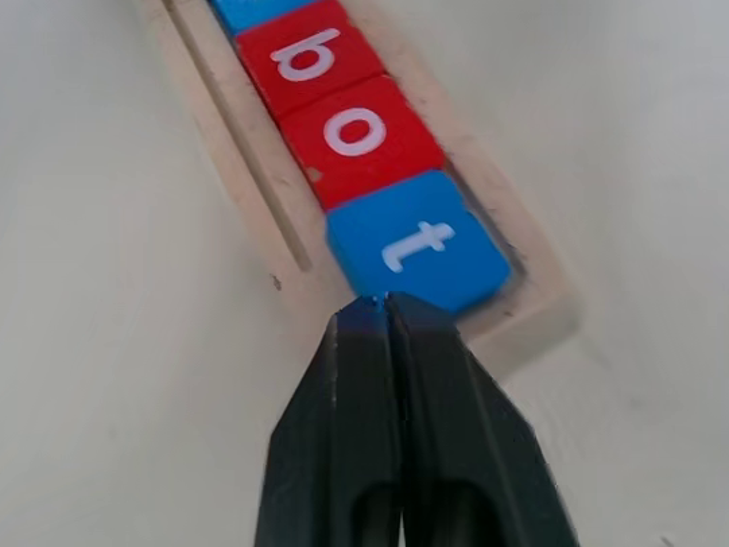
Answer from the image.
Estimate depth: point <609, 306>.
1. 13cm
2. 7cm
Answer: 1. 13cm
Give the depth of point <264, 493> relative to the camera.
1. 1cm
2. 6cm
3. 4cm
4. 2cm
Answer: 2. 6cm
Quick one: how much further out is point <655, 380> than point <442, 404>?
1. 5cm
2. 10cm
Answer: 1. 5cm
Which has the lower depth value, point <352, 89> or point <615, 127>?
1. point <352, 89>
2. point <615, 127>
Answer: 1. point <352, 89>
